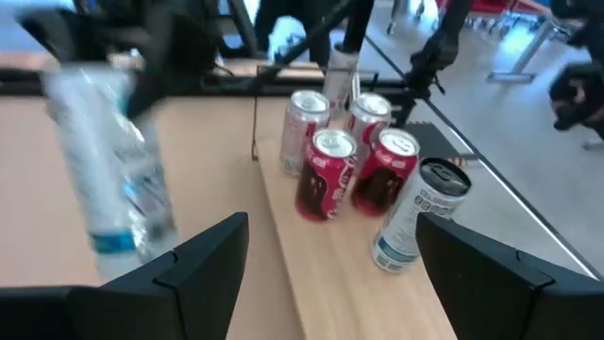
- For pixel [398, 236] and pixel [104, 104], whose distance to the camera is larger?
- Pixel [398, 236].
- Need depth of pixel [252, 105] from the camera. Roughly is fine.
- Approx. 73 cm.
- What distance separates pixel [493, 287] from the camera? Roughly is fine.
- Approx. 7 cm.
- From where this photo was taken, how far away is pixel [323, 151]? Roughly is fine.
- Approx. 36 cm.
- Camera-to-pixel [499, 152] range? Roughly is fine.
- Approx. 227 cm.
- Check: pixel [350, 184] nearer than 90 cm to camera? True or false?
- True.
